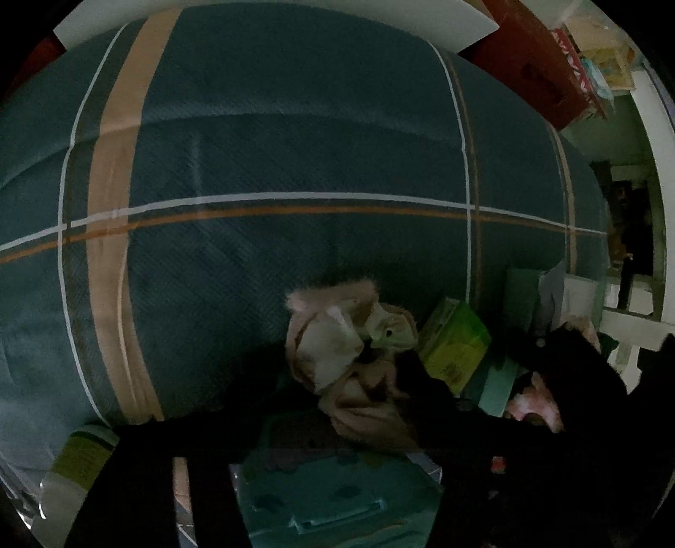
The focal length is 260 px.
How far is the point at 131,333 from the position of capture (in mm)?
84

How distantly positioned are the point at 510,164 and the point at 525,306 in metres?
0.113

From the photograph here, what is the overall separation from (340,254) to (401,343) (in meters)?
0.047

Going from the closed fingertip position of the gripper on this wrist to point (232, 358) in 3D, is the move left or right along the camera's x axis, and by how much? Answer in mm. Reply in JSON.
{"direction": "left", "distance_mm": 44}

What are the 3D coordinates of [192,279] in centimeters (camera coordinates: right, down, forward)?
(-5.7, -0.4, 9.2)

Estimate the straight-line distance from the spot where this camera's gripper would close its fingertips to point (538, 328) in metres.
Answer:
0.135

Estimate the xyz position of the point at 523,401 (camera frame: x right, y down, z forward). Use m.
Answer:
(0.147, 0.088, 0.149)

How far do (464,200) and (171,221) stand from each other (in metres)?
0.154

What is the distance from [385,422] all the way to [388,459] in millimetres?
14

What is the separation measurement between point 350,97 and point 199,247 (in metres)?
0.102

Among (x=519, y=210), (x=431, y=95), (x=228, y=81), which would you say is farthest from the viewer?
(x=519, y=210)

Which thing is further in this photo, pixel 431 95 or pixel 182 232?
pixel 431 95

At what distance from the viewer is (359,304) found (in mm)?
105

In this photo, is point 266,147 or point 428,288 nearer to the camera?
point 266,147

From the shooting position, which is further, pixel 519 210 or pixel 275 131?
pixel 519 210

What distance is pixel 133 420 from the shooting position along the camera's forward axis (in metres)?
0.086

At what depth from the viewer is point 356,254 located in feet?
0.381

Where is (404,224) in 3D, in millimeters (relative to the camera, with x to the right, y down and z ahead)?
(34, -33, 123)

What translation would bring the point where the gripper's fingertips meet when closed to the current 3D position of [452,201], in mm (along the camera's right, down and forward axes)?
(68, -86, 3)

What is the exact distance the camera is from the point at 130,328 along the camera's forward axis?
0.274 ft

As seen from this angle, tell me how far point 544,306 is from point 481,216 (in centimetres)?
7.2

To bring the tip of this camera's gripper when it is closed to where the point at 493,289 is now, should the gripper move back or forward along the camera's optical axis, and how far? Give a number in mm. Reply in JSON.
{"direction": "forward", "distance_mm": 25}

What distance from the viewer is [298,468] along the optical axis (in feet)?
0.206

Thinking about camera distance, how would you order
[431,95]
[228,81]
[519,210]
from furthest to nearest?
[519,210], [431,95], [228,81]

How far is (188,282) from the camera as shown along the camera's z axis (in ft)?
0.301

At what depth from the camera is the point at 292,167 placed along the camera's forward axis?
10.1 centimetres

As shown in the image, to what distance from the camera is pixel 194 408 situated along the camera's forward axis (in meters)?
0.098
